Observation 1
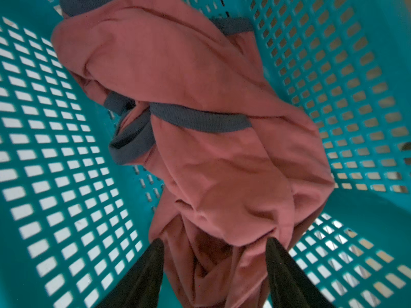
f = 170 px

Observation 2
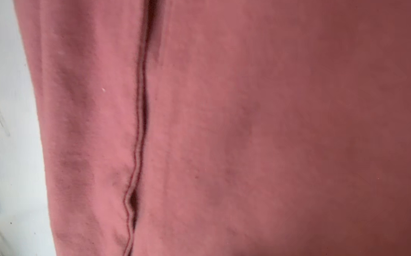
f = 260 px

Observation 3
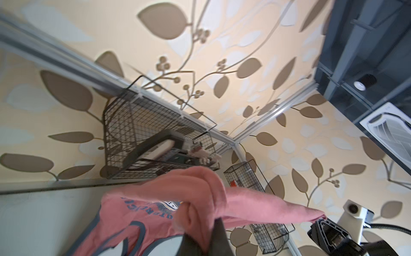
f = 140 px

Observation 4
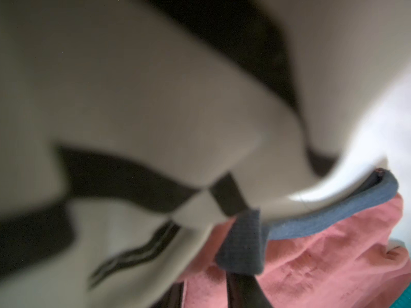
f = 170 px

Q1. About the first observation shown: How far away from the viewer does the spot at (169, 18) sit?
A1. 0.161 metres

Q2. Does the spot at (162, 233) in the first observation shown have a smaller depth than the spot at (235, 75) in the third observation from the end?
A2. no

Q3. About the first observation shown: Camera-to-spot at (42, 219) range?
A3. 0.111 metres

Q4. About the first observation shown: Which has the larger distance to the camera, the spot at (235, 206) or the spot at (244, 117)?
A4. the spot at (244, 117)

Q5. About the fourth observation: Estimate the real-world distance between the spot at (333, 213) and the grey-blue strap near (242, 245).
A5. 0.102 metres

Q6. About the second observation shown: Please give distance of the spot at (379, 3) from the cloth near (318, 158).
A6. 0.032 metres

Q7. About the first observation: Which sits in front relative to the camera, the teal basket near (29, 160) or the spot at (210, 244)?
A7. the teal basket near (29, 160)

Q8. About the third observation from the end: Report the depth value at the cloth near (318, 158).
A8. 0.061 metres

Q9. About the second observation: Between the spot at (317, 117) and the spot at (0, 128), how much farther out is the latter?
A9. 0.186 metres

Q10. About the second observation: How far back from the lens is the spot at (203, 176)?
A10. 0.083 metres

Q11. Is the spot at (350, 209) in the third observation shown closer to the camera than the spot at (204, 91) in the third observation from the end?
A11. no

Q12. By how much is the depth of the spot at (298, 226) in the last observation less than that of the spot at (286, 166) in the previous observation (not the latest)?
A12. 0.606 metres

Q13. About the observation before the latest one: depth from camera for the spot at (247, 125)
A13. 0.818 metres

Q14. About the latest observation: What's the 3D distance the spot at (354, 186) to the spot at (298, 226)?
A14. 0.067 metres

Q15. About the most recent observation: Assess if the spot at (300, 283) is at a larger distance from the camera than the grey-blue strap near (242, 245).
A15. yes

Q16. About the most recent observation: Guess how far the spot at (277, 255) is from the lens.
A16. 0.126 metres

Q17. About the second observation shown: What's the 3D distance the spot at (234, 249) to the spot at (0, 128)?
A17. 0.260 metres

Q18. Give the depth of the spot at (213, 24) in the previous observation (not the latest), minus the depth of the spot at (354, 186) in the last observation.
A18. 0.179 metres

